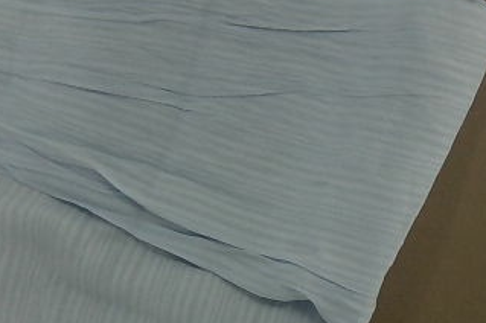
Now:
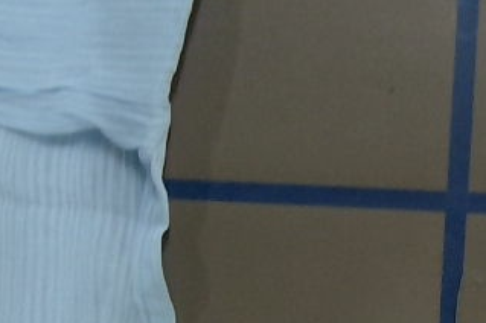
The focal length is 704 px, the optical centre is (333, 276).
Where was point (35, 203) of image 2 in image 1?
out of view
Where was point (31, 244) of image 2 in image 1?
out of view
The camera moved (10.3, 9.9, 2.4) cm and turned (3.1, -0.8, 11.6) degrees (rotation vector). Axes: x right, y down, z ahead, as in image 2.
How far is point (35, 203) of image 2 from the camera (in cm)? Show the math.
Match in image 1: out of view, so can't triangulate
Depth ≈ 32.2 cm
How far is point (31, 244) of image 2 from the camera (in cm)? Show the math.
Match in image 1: out of view, so can't triangulate
Depth ≈ 32.2 cm
